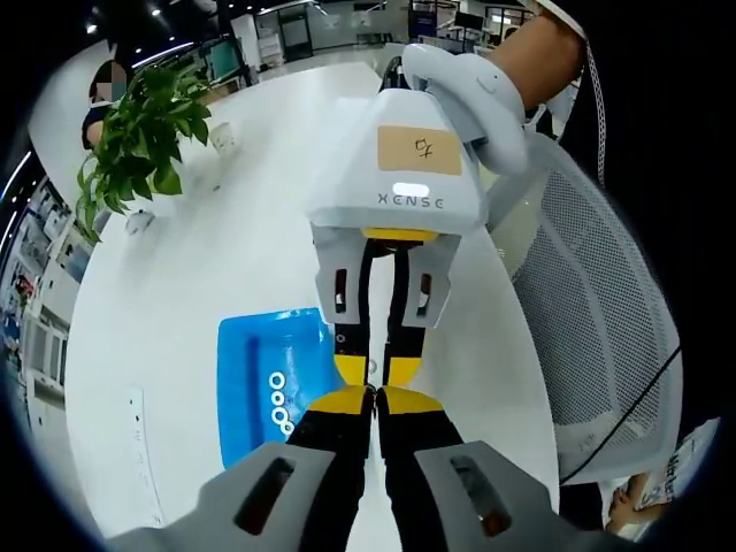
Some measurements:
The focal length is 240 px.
what depth is the spot at x=360, y=205 at
(Unit: centimetres) Use a full sentence. The camera's distance to the spot at x=360, y=205 comes out to 6.6 cm.
Can you see whether the spot at x=166, y=243 or the spot at x=534, y=391 is farther from the camera? Use a full sentence. From the camera's viewpoint, the farther of the spot at x=166, y=243 and the spot at x=534, y=391 is the spot at x=166, y=243.
Tell me the distance from the viewpoint to the spot at x=178, y=282. (Unit: centimetres) Use a full sentence. Measured from the camera, the spot at x=178, y=282 is 31.6 cm away.
I need the actual distance from the spot at x=459, y=406 to the spot at x=360, y=205, not the on-screen one. (Unit: centimetres) Use a full sentence. The Euclidean distance from the spot at x=459, y=406 to the spot at x=360, y=205 measures 23.6 cm.
Check: the spot at x=459, y=406 nearer than 29 cm to camera? Yes or no? Yes.
What is the depth value of the spot at x=255, y=346? (Unit: centimetres) Tell me briefly. The depth at the spot at x=255, y=346 is 25.8 cm.
How far from the camera would you say the spot at x=547, y=253 is? (Unit: centimetres) Use a full sentence. Seen from the camera, the spot at x=547, y=253 lies at a depth of 27.6 cm.
